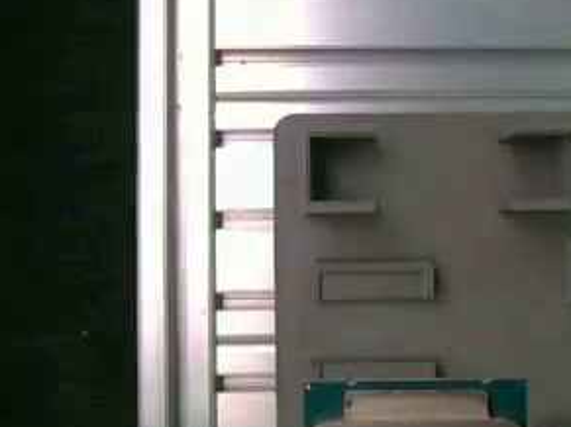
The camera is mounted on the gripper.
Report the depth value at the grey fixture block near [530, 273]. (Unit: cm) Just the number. 36.9
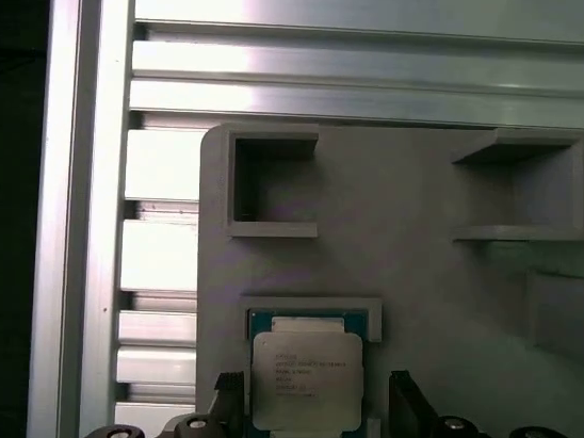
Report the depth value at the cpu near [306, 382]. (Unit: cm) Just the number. 16.1
